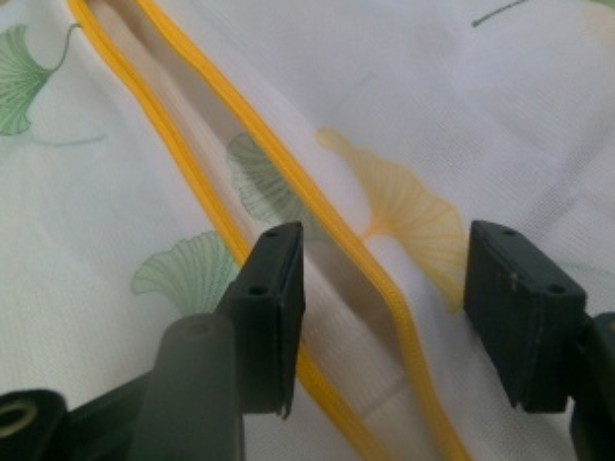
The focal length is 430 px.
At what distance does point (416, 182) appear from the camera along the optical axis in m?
0.120

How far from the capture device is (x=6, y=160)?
0.167 metres

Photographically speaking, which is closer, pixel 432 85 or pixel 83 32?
pixel 432 85

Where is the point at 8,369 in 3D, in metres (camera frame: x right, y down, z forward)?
(-0.085, 0.040, 0.131)

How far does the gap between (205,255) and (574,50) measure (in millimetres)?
131

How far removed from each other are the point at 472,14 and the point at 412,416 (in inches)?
5.18

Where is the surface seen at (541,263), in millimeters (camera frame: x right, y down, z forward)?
(41, 6, 72)

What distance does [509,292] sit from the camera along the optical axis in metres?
0.072

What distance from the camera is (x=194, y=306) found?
0.387 feet

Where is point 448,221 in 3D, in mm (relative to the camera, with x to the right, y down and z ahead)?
(38, -2, 114)

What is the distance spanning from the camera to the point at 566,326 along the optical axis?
64 millimetres

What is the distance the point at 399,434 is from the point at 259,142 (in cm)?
9.3

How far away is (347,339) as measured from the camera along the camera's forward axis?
11.1 centimetres

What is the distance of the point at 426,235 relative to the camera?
0.375 feet

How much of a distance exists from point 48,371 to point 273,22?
0.133 m

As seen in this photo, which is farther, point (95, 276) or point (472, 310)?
point (95, 276)

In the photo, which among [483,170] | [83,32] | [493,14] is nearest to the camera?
[483,170]

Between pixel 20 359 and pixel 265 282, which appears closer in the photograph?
pixel 265 282

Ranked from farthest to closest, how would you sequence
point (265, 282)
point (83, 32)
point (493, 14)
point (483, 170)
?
1. point (83, 32)
2. point (493, 14)
3. point (483, 170)
4. point (265, 282)

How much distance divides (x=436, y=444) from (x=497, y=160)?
7.7 cm

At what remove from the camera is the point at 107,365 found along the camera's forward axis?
12.1 cm

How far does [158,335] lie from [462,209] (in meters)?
0.089

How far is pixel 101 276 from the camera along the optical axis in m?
0.135
